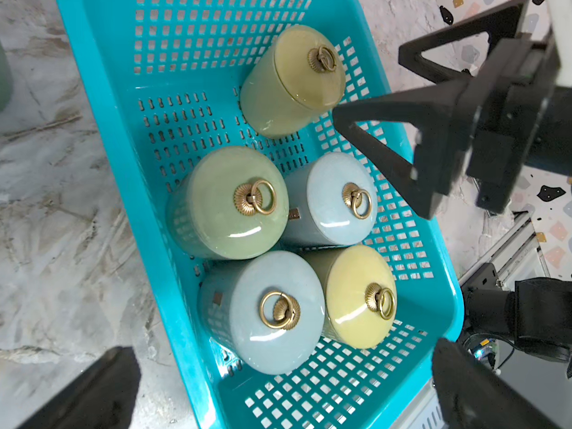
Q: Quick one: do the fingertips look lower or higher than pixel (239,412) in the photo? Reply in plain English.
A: The fingertips are higher in the photo.
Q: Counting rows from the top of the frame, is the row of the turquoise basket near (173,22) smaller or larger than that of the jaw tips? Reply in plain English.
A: The row number is smaller for the turquoise basket near (173,22).
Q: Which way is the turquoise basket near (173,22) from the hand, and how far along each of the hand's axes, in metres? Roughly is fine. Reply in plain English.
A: The hand-frame displacement from the fingertips to the turquoise basket is 0.09 metres left, 0.09 metres up and 0.21 metres forward.
